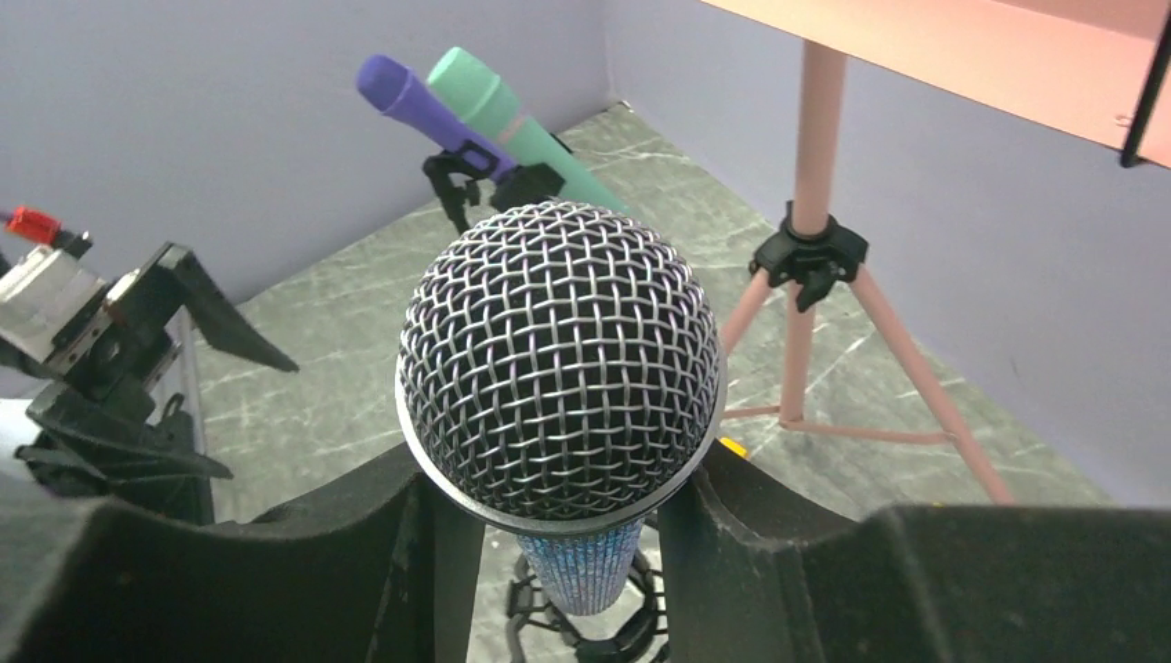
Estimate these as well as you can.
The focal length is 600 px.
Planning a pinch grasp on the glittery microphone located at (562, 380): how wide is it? 4.8 cm.
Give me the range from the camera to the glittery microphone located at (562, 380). 7.2 cm.
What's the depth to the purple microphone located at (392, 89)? 52.7 cm.
